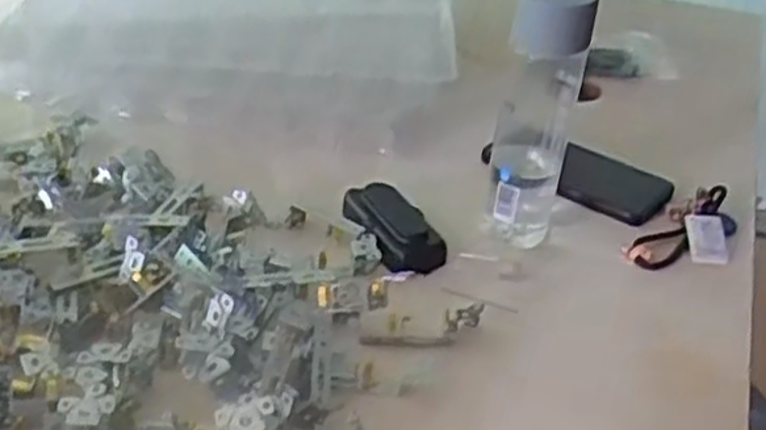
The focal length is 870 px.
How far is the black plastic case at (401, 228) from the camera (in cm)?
70.0
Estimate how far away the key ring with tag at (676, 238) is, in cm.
72.8
